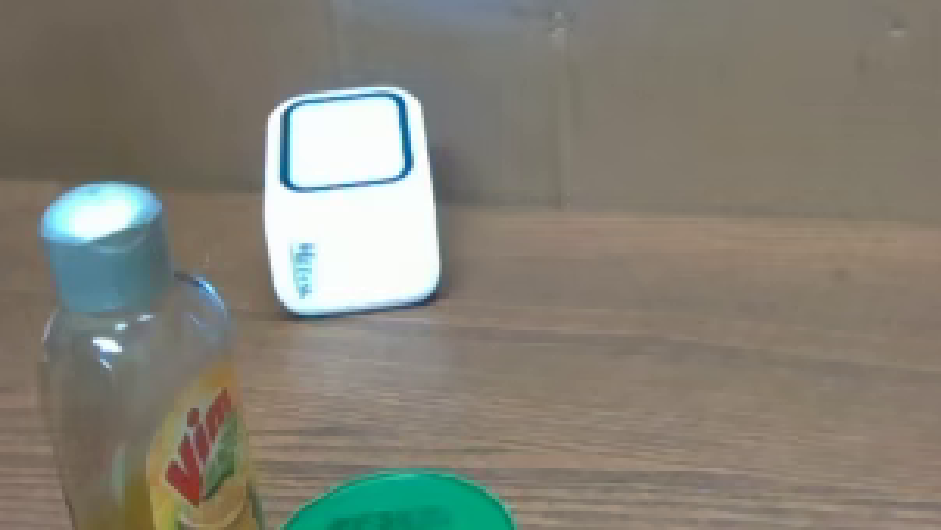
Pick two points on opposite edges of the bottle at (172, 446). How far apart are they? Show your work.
Real span ≈ 5.0 cm
Edges: (60, 466), (245, 434)
Span in the image = √((245 - 60)² + (466 - 434)²) = 188 px
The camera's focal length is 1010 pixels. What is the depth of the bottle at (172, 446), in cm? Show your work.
Depth = focal length · real span / span in the image = 1010 · 5.0 / 188 = 26.9 cm
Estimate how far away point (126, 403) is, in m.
0.27
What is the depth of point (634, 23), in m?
0.59
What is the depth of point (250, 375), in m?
0.49
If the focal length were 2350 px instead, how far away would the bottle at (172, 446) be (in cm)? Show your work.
Depth = focal length · real span / span in the image = 2350 · 5.0 / 188 = 62.5 cm
